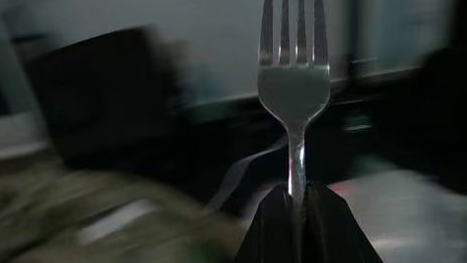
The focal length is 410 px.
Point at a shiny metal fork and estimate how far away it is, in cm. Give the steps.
Position in the image: (293, 89)
Edge pixels: (259, 93), (329, 93)
Span in the image = 329 - 259 = 70 px
True span: about 2.1 cm
Depth = focal length * true span / span in the image = 410 * 2.1 / 70 = 12.3 cm
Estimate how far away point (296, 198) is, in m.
0.10
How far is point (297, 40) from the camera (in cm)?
13.2
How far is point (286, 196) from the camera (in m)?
0.09
